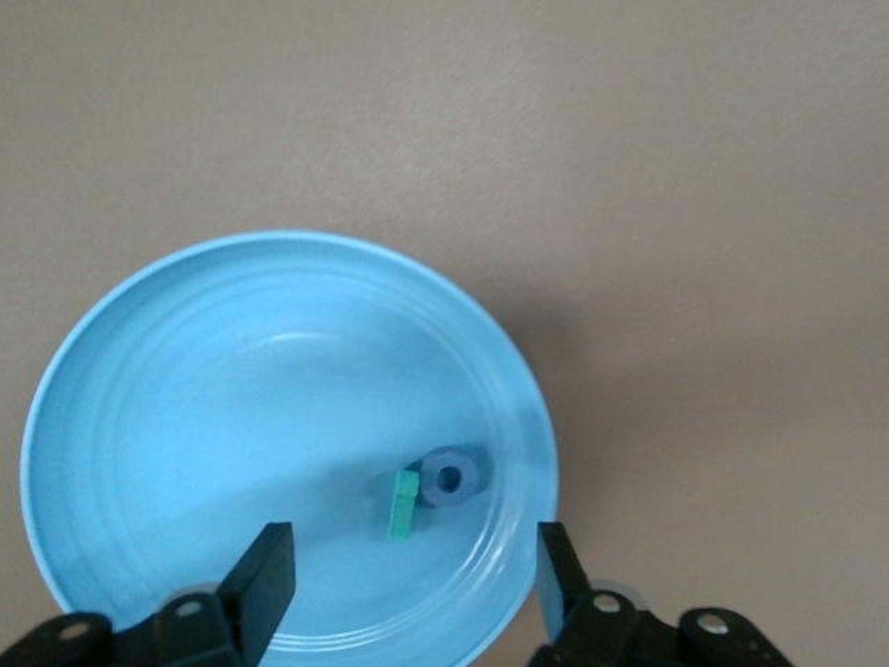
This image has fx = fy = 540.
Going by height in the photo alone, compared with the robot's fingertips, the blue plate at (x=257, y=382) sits higher.
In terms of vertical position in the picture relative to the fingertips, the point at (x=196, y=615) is further down.
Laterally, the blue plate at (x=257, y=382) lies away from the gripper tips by 7 cm to the left.
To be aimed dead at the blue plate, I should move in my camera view up.
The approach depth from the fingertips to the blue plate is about 5 cm.
